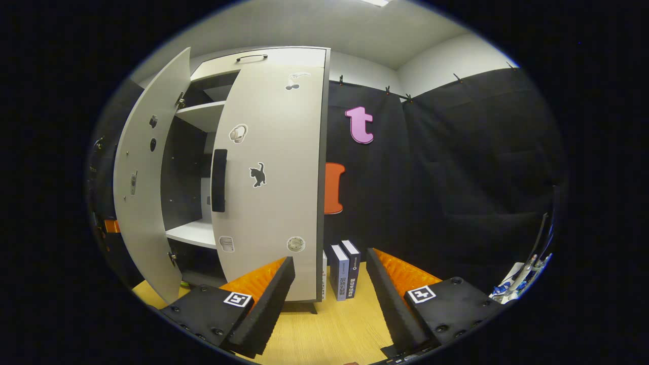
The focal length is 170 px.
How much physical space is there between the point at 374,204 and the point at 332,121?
619 mm

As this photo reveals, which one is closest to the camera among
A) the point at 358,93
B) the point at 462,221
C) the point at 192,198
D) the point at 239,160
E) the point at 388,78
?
the point at 239,160

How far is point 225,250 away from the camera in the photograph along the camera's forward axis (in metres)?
0.323

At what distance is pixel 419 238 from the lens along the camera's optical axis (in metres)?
0.890

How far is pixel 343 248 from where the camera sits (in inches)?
24.00

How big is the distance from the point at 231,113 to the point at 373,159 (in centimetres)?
81.9

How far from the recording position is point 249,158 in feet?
1.103

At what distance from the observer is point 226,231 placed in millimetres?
324

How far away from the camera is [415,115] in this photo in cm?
97.0

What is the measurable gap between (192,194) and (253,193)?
401 mm

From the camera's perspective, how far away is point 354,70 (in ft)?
3.593

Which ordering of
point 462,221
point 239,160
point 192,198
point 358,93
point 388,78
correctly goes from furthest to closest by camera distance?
point 388,78
point 358,93
point 462,221
point 192,198
point 239,160

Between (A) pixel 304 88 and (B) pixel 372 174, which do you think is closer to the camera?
(A) pixel 304 88

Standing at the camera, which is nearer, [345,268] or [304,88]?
[304,88]

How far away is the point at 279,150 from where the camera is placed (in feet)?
1.158

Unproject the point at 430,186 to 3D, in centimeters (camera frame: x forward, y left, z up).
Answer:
(87.1, -66.1, -0.1)

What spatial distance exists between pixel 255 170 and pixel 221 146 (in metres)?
0.113

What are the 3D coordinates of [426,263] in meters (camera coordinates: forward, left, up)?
(0.788, -0.656, -0.577)

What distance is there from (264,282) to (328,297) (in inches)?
25.22

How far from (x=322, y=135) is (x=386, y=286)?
0.371 m

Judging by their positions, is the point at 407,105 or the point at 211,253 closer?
the point at 211,253

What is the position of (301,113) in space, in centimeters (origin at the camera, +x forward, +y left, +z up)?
(36.3, 6.1, 20.7)

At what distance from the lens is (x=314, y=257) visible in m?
0.377
